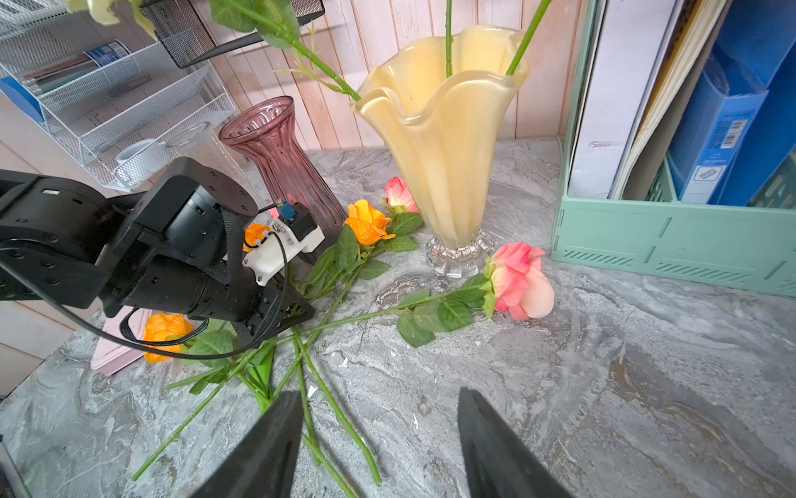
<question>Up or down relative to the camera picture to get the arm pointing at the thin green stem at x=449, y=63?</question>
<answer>It has to go up to point at the thin green stem at x=449, y=63.</answer>
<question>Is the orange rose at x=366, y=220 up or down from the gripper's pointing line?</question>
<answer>To aim directly at the orange rose at x=366, y=220, the end effector must shift, in its own frame, down.</answer>
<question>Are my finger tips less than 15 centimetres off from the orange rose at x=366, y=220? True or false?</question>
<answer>False</answer>
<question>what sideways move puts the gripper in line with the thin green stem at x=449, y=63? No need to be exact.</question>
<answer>About 6 centimetres right.</answer>
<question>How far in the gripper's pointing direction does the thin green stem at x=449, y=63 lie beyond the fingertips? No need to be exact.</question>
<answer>About 26 centimetres, forward only.</answer>
